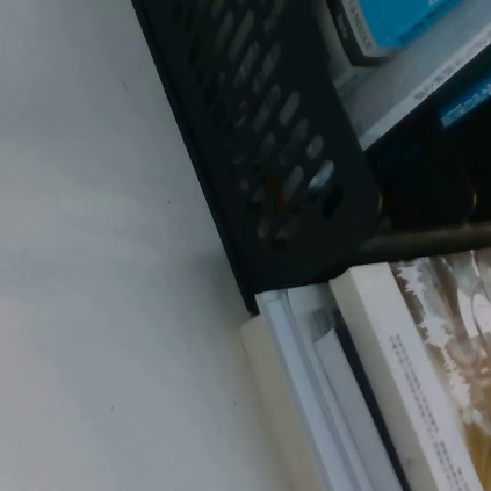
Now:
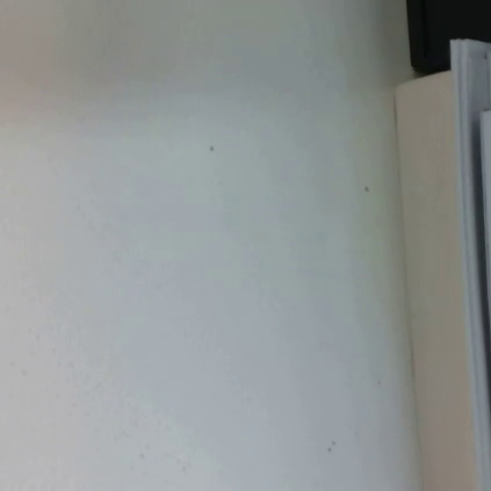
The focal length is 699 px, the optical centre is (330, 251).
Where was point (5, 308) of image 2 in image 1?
out of view
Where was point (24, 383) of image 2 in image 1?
out of view
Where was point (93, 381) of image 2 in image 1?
out of view
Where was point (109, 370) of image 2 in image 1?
out of view
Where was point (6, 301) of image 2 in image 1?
out of view
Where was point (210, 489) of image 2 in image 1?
out of view
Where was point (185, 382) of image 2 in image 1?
out of view
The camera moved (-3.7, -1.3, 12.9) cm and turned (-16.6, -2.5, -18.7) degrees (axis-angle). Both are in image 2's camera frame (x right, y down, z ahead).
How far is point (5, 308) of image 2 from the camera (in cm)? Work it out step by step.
Match in image 1: out of view, so can't triangulate
Estimated depth ≈ 15.6 cm
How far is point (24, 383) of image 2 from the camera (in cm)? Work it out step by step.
Match in image 1: out of view, so can't triangulate
Estimated depth ≈ 15.8 cm
